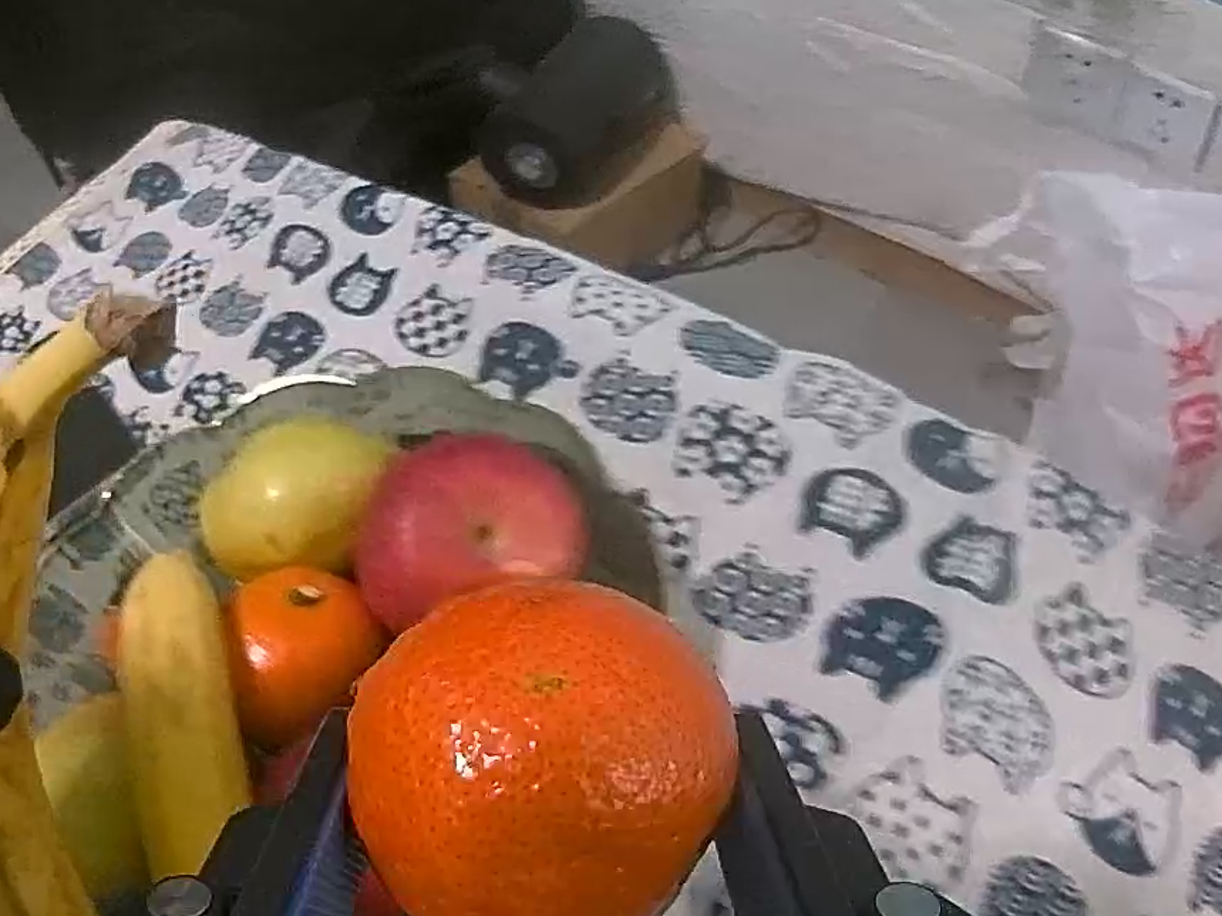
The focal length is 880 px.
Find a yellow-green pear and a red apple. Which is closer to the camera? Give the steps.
Yellow-green pear: at (292, 495), depth ≈ 29.2 cm
Red apple: at (471, 526), depth ≈ 26.2 cm
Comparison: 26.2 < 29.2
Answer: red apple
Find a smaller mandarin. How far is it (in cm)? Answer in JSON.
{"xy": [300, 649], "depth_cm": 26.2}
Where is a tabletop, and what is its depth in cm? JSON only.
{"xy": [1221, 736], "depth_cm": 22.9}
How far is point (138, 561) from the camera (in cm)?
35.9
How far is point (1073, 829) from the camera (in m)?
0.227
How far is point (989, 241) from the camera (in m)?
0.596
